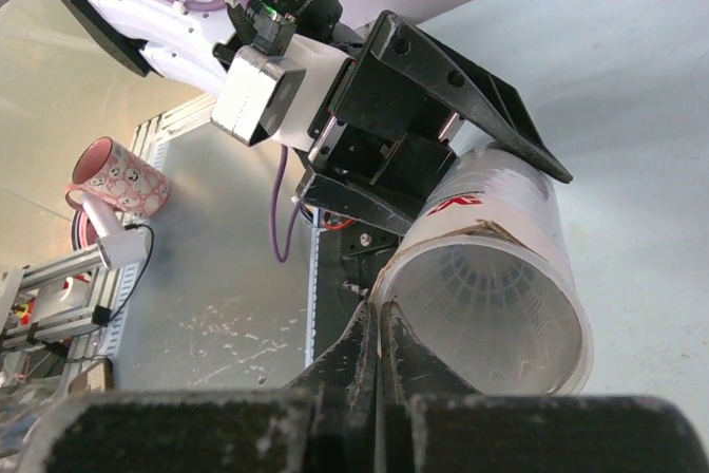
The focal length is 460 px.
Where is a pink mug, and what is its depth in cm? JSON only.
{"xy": [120, 180], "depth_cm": 69.4}
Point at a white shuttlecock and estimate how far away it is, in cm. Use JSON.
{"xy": [479, 286], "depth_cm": 17.6}
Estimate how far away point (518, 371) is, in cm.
15.8
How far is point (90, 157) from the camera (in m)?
0.694
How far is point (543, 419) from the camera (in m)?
0.033
